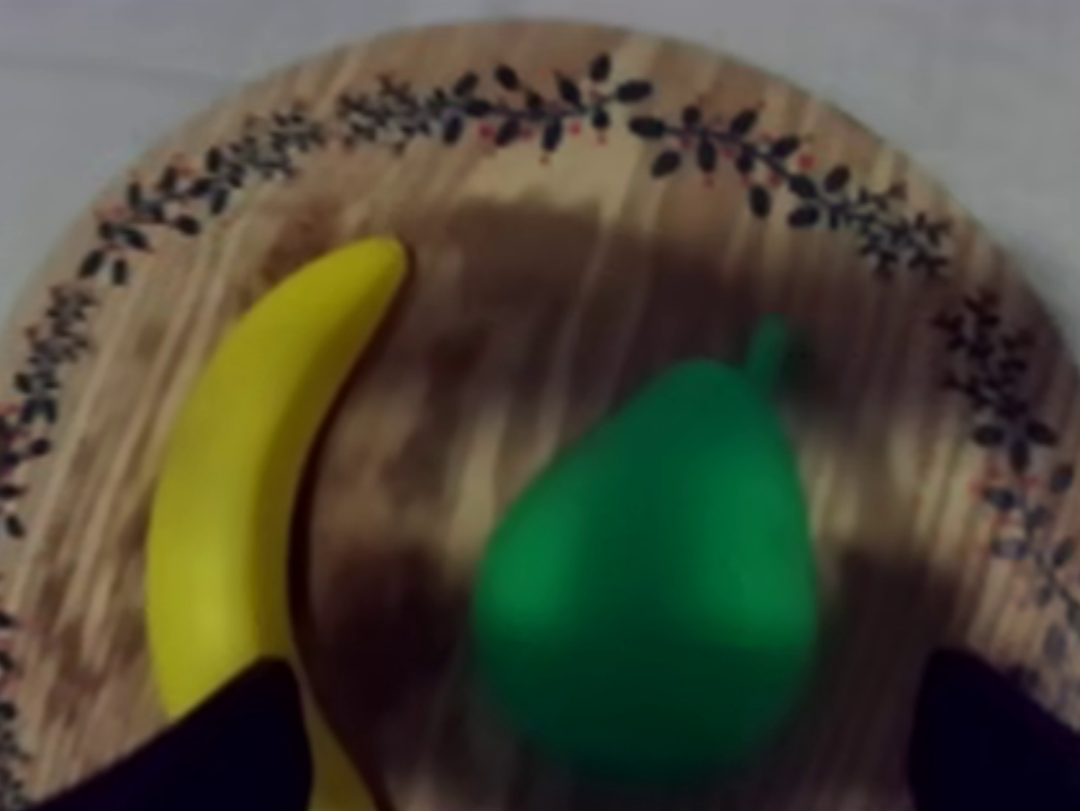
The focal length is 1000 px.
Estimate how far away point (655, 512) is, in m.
0.170
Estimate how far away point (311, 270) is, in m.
0.203
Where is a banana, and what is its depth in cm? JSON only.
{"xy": [288, 350], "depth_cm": 19.7}
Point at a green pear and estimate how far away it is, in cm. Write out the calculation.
Pixel: (647, 576)
Edge pixels: (621, 409), (666, 779)
Size in the image = √((666 - 621)² + (779 - 409)²) = 373 px
Physical size ≈ 6.9 cm
Depth = focal length × physical size / size in the image = 1000 × 6.9 / 373 = 18.5 cm
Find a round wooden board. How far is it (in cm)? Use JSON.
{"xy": [629, 196], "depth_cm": 21.8}
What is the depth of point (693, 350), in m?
0.217
